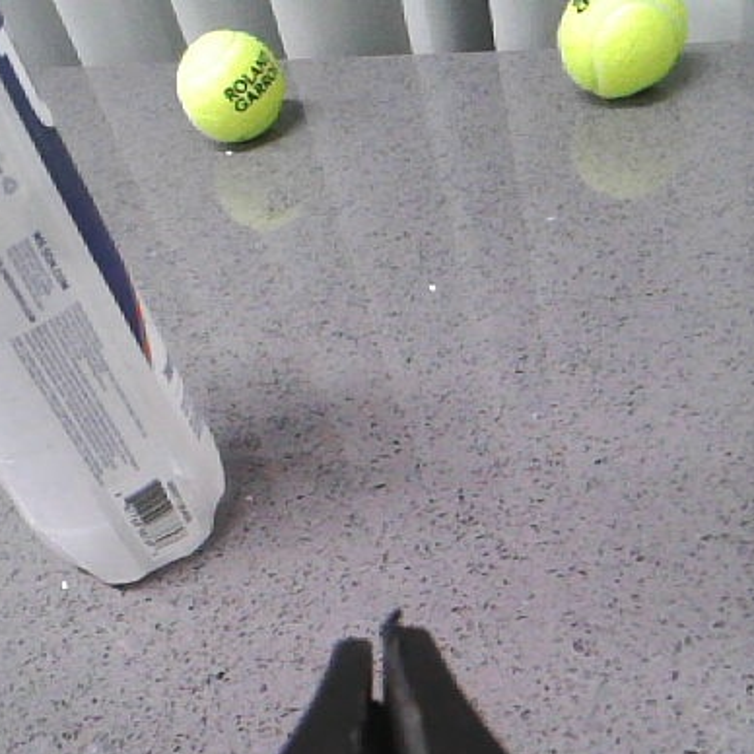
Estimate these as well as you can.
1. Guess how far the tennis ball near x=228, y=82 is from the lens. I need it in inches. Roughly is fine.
approximately 23 inches
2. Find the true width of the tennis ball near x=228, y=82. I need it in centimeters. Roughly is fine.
approximately 7 centimeters
